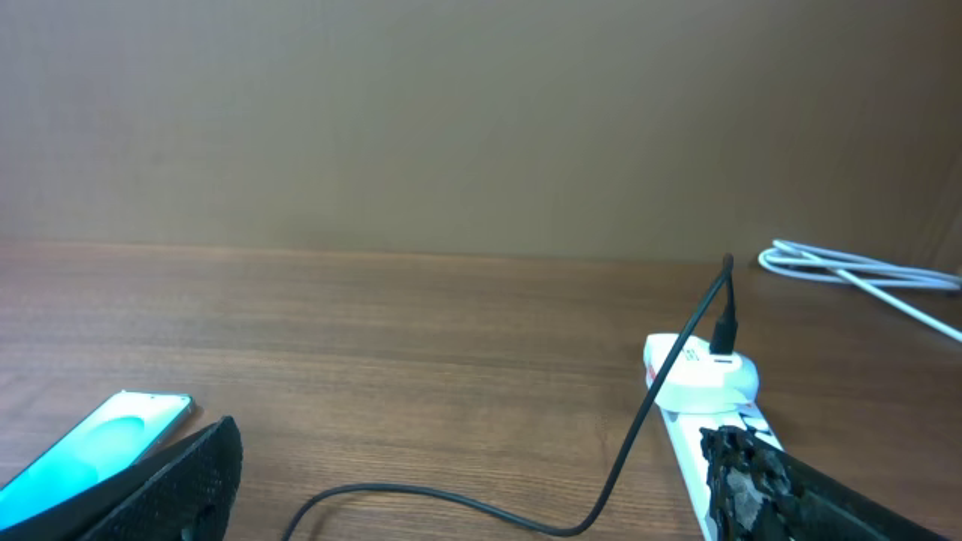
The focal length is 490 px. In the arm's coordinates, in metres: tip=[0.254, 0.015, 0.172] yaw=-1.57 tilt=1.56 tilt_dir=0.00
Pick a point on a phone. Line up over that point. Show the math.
Phone: at (136, 420)
Where the gripper would land: below the picture
Offset right in the picture ≈ -0.247 m
Offset up in the picture ≈ 0.195 m
Picture right, in the arm's axes = (cos(yaw), sin(yaw)) = (cos(-1.57), sin(-1.57)) = (0.001, -1.000)
Picture up, in the arm's axes = (-sin(yaw), cos(yaw)) = (1.000, 0.001)
Move = offset right * picture right + offset up * picture up = -0.247 * (0.001, -1.000) + 0.195 * (1.000, 0.001) = (0.195, 0.247) m
Target = tip + move = (0.254, 0.015) + (0.195, 0.247) = (0.449, 0.262) m
Length of the move = sqrt(0.195^2 + 0.247^2) = 0.315 m
Lined up before moving (within 0.02 m)? 0.315 >= 0.02, so no
